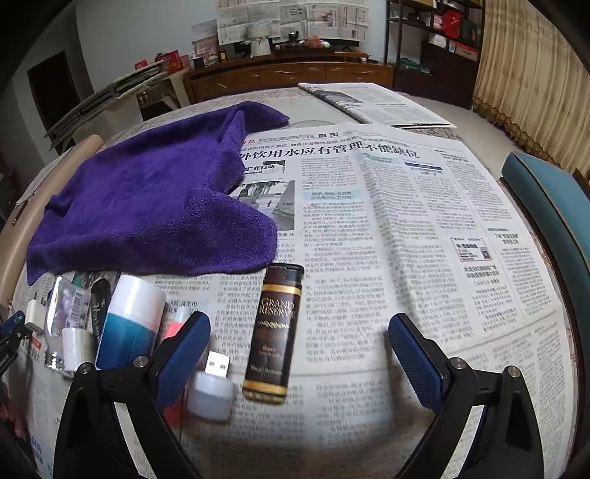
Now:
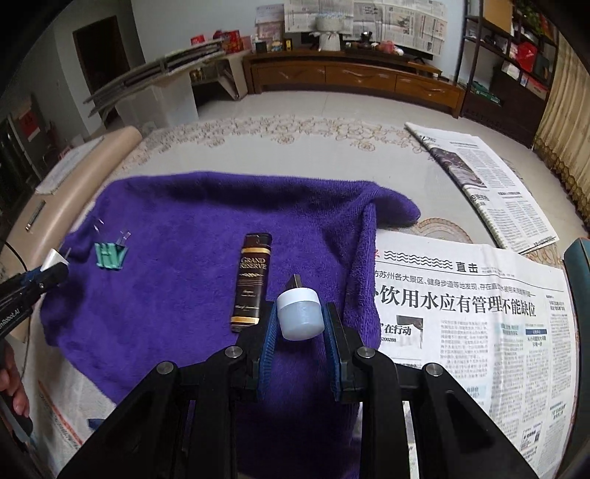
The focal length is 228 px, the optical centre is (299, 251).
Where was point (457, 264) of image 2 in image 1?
[319, 134]
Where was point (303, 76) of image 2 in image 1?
[240, 83]
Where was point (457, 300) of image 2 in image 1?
[317, 149]
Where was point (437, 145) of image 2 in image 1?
[321, 89]
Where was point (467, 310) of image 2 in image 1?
[327, 153]
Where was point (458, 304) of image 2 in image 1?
[318, 150]
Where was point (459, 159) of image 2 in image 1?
[341, 93]
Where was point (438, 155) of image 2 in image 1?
[319, 93]
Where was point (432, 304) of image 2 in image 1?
[293, 153]
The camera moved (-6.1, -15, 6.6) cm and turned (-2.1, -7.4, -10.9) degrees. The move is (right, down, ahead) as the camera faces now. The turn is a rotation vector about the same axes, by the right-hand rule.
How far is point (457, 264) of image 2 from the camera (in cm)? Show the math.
Same point in image 1: (319, 134)
Lens distortion: too large to triangulate
Estimated depth ~ 16.9 cm
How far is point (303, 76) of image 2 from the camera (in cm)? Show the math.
Same point in image 1: (240, 83)
Lens distortion: too large to triangulate
Estimated depth ~ 141.6 cm
